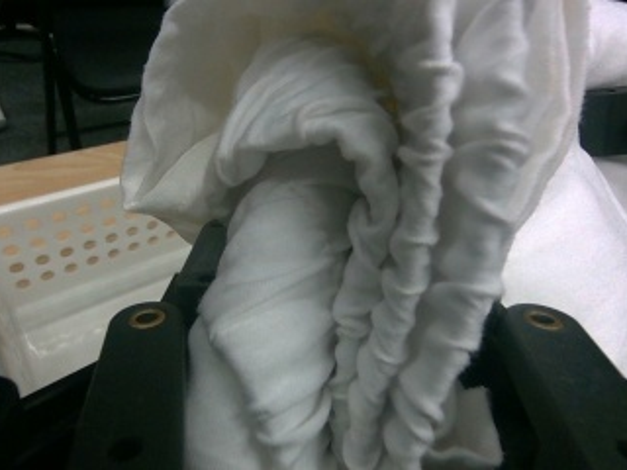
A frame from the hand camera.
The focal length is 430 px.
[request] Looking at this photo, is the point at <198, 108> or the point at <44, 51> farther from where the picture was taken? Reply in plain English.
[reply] The farther one is the point at <44, 51>.
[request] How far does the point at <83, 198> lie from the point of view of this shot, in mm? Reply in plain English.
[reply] Approximately 254 mm.
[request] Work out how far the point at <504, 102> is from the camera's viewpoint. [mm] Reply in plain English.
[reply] 58 mm from the camera.
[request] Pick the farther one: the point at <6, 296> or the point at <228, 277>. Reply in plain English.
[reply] The point at <6, 296> is further away.
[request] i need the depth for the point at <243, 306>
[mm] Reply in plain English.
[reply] 72 mm, roughly.
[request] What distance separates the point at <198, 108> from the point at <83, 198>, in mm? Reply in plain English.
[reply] Around 199 mm.
